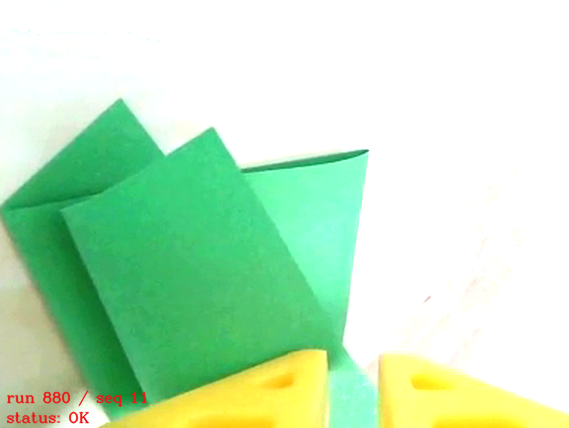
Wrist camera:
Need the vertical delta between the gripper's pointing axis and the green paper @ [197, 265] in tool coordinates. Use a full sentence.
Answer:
In the eye-in-hand camera, the up/down gap between the gripper's aim and the green paper @ [197, 265] is 0.8 inches up.
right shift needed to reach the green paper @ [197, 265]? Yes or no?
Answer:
no
